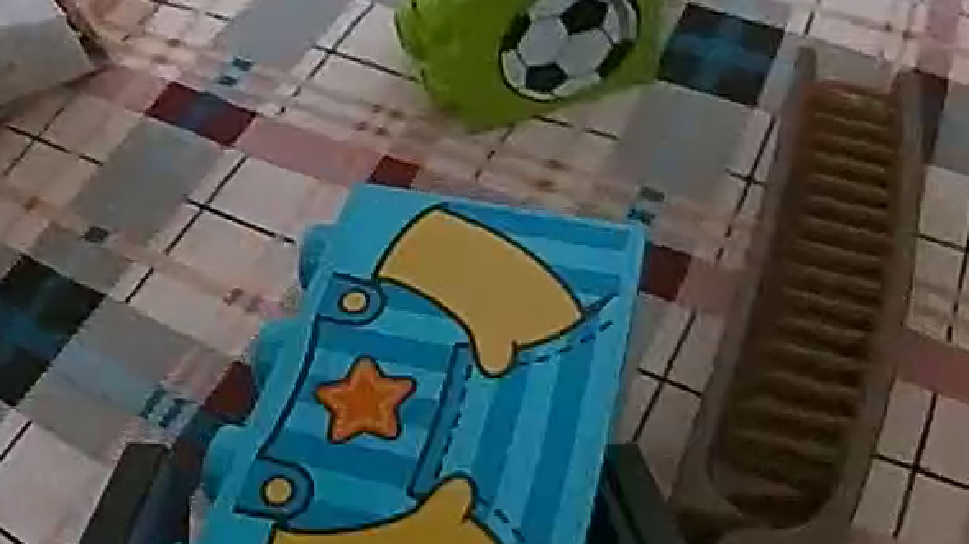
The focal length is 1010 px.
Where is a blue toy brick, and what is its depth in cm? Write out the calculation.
Position in the image: (447, 327)
Edge pixels: (222, 429), (590, 514)
Size in pixels = sqrt((590 - 222)**2 + (514 - 429)**2) = 378 px
Actual size ~ 4.0 cm
Distance = focal length * actual size / size in pixels = 1010 * 4.0 / 378 = 10.7 cm
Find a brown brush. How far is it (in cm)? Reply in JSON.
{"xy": [817, 327], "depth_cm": 12.7}
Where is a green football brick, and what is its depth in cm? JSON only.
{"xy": [529, 15], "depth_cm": 16.4}
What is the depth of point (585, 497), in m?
0.098
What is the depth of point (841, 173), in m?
0.144
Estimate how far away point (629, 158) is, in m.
0.172
